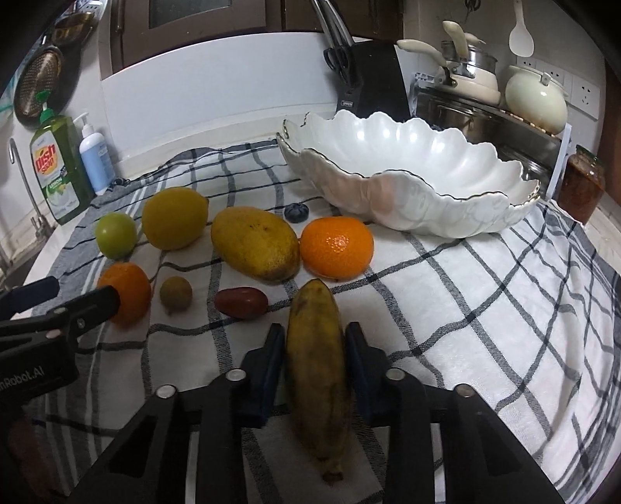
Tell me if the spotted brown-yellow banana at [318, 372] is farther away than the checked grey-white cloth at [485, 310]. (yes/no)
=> no
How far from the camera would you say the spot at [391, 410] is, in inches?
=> about 2.5 inches
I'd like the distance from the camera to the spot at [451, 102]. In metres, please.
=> about 0.374 metres
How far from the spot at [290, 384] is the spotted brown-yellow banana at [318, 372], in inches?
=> about 0.5 inches
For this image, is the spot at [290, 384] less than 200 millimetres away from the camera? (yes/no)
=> yes
